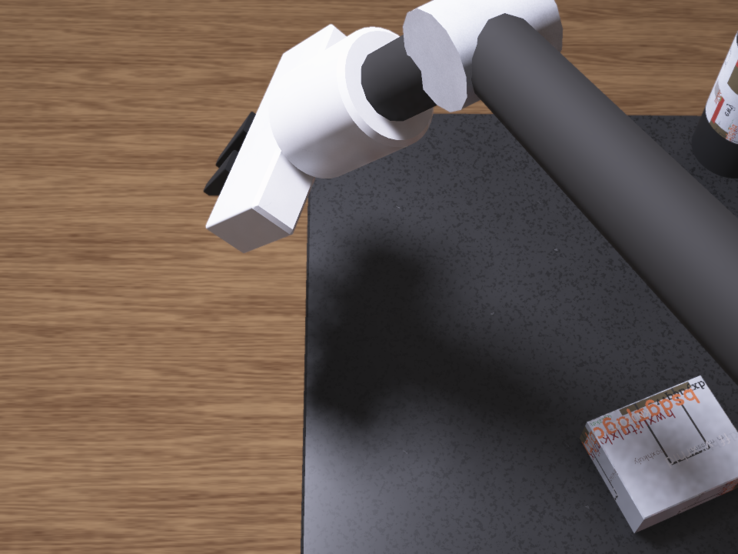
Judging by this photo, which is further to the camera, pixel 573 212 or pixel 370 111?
pixel 573 212

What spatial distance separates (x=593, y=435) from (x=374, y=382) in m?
0.150

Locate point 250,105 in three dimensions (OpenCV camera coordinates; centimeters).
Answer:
(-22.6, -32.6, 209.4)

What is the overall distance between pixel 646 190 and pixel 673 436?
34.8 cm

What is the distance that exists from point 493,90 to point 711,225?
0.136 meters

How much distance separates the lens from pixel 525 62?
0.473 meters

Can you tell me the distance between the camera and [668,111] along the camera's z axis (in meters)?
2.113

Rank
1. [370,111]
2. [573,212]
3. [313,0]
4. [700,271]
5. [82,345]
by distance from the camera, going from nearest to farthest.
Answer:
[700,271] → [370,111] → [573,212] → [82,345] → [313,0]

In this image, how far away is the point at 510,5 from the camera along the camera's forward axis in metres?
0.505

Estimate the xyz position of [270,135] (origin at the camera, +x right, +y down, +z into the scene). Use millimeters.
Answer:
(-57, -81, 636)

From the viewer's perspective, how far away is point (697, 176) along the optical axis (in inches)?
33.72

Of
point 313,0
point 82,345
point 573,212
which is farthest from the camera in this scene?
point 313,0

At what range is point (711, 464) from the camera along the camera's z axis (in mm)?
701

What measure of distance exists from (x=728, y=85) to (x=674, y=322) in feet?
0.577

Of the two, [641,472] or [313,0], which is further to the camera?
[313,0]

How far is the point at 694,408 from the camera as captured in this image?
0.721 meters

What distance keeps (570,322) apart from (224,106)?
1.416m

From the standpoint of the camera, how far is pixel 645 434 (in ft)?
2.330

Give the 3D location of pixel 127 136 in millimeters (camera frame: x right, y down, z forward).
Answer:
(-449, -260, 2045)

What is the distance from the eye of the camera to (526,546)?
697 mm

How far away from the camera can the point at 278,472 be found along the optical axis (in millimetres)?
1706

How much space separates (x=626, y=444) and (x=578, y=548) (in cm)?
7.3

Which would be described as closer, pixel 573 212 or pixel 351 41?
pixel 351 41
